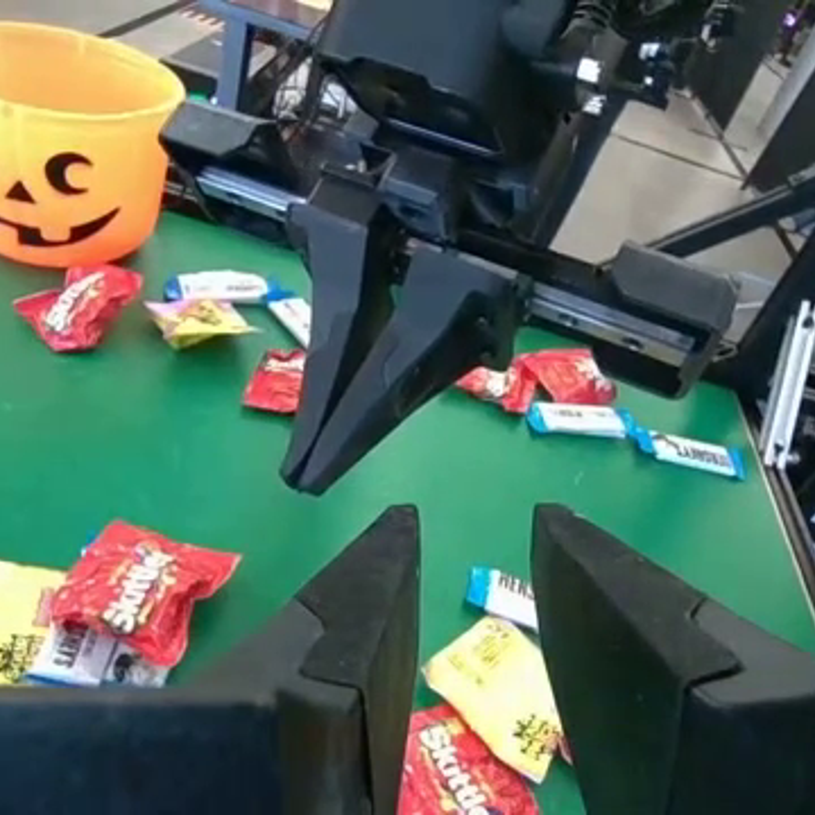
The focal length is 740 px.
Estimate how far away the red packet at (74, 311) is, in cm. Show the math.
Physical size ~ 7.8 cm
Endpoints: (39, 332), (139, 274)
Size in pixels = sqrt((139 - 39)**2 + (332 - 274)**2) = 116 px
Depth = focal length * physical size / size in pixels = 740 * 7.8 / 116 = 49.8 cm
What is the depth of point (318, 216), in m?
0.21
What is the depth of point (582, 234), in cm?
312.3
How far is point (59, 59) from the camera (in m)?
0.59
